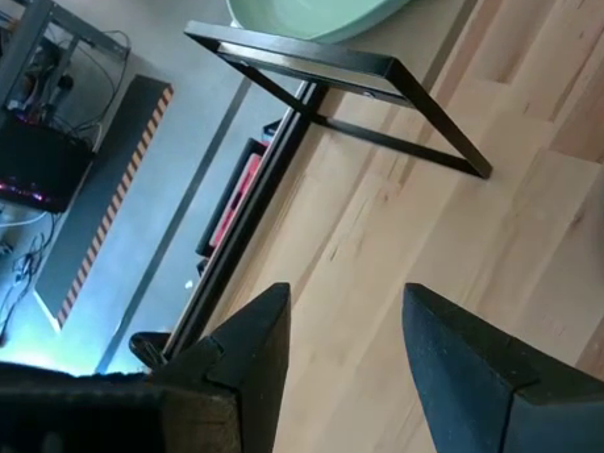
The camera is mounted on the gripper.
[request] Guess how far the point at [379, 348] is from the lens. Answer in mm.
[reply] I'd say 360 millimetres.
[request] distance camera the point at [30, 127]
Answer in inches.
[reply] About 99.7 inches.
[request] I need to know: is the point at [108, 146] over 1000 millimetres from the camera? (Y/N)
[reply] Y
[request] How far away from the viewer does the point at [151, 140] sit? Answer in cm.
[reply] 239.7 centimetres or so.
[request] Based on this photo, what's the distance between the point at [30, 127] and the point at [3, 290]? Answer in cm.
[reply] Best guess: 127.4 centimetres.
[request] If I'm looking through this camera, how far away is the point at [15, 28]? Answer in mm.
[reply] It's roughly 2535 millimetres from the lens.
